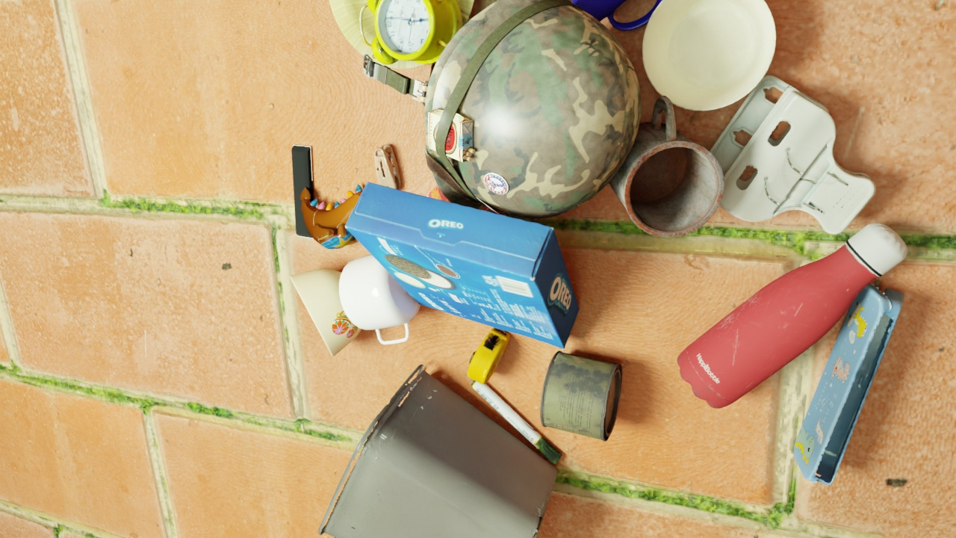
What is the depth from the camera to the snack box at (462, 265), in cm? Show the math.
Edges: (346, 230), (577, 300)
True size across the line of sight ≈ 25.6 cm
Size in pixels = sqrt((577 - 346)^2 + (300 - 230)^2) = 241 px
Focal length ≈ 690 px
Distance = focal length * true size / size in pixels = 690 * 25.6 / 241 = 73.3 cm
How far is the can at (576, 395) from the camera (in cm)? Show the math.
Edges: (589, 358), (573, 433)
True size across the line of sight ≈ 8.8 cm
Size in pixels = sqrt((589 - 573)^2 + (433 - 358)^2) = 77 px
Distance = focal length * true size / size in pixels = 690 * 8.8 / 77 = 78.9 cm
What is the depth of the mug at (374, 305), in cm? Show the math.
Edges: (343, 268), (409, 337)
True size across the line of sight ≈ 12.0 cm
Size in pixels = sqrt((409 - 343)^2 + (337 - 268)^2) = 95 px
Distance = focal length * true size / size in pixels = 690 * 12.0 / 95 = 87.2 cm
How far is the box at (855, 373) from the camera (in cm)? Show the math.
Edges: (881, 290), (807, 479)
True size across the line of sight ≈ 20.1 cm
Size in pixels = sqrt((881 - 807)^2 + (479 - 290)^2) = 203 px
Distance = focal length * true size / size in pixels = 690 * 20.1 / 203 = 68.3 cm
